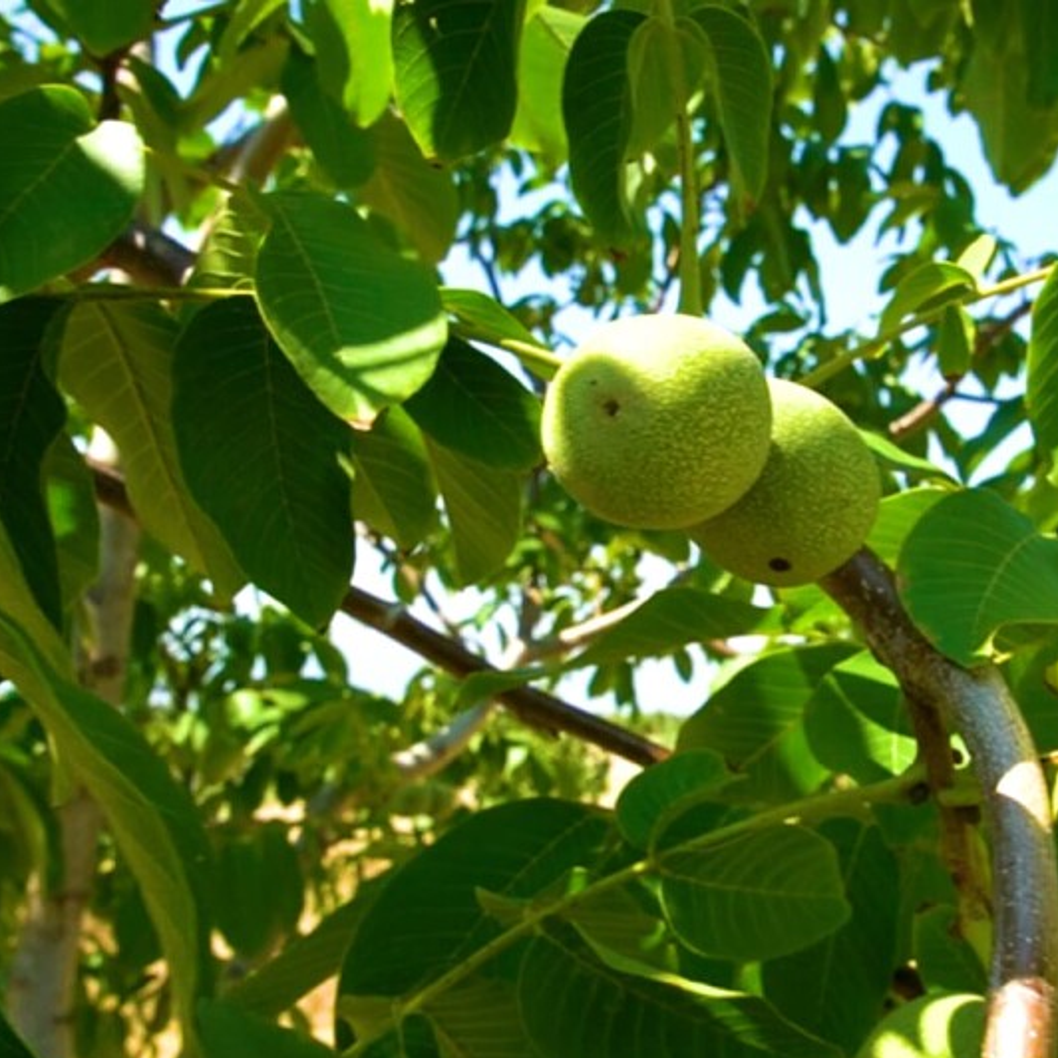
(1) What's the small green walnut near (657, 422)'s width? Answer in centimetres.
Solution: It measures about 4.3cm.
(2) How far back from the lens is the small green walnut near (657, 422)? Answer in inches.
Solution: 17.5in from the camera.
